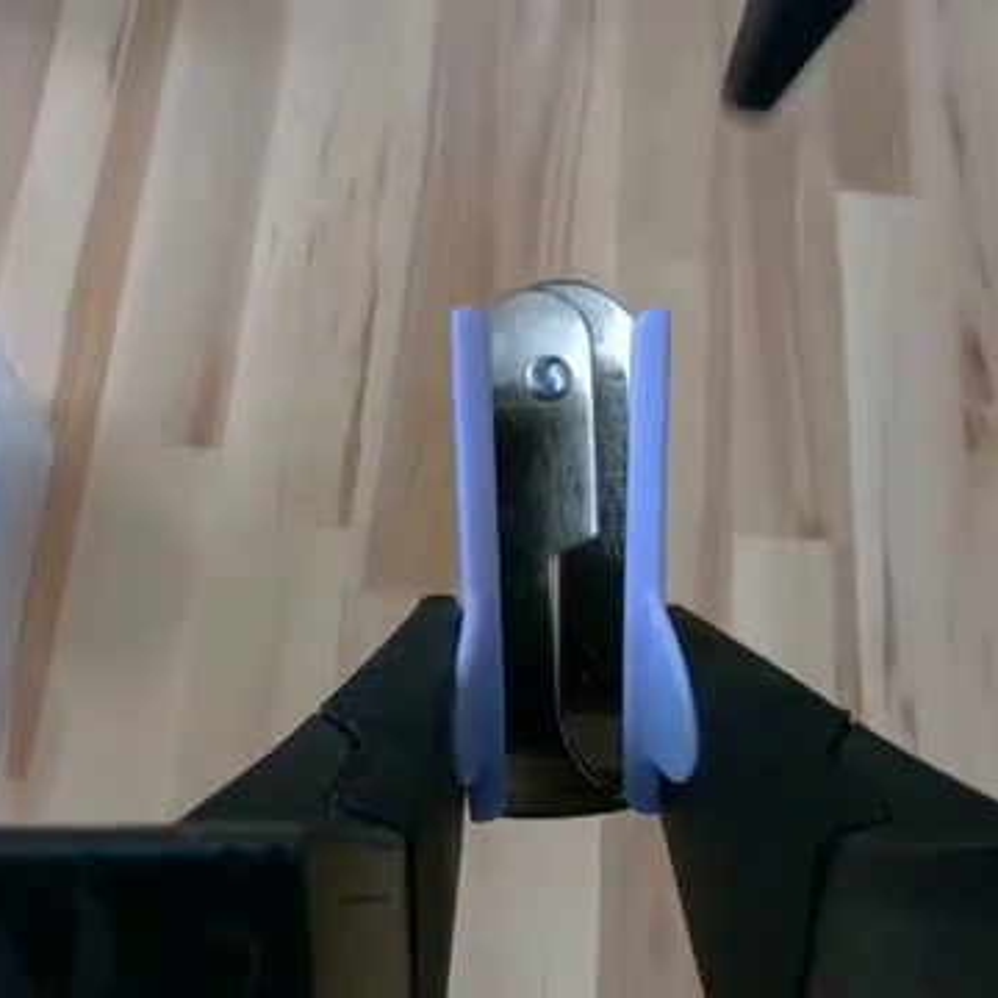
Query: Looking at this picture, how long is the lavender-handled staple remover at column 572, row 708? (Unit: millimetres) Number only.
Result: 56
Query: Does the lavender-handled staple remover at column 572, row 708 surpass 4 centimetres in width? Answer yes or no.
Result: No.
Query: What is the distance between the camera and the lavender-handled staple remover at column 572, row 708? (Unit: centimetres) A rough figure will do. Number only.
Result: 9
